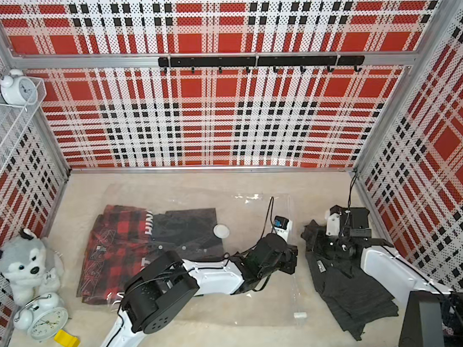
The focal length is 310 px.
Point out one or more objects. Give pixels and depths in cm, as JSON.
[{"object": "yellow small block", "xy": [72, 342], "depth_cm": 80.8}, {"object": "grey white husky plush", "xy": [31, 268], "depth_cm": 78.4}, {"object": "white alarm clock on shelf", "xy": [16, 88], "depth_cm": 81.0}]
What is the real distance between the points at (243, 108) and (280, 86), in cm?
13.9
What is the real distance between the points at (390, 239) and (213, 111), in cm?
76.7
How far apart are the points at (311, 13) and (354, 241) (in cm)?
61.7
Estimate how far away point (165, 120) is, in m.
1.12
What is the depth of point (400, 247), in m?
1.03
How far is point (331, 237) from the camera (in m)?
0.81
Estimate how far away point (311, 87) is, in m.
1.01
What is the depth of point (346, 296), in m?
0.87
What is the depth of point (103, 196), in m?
1.16
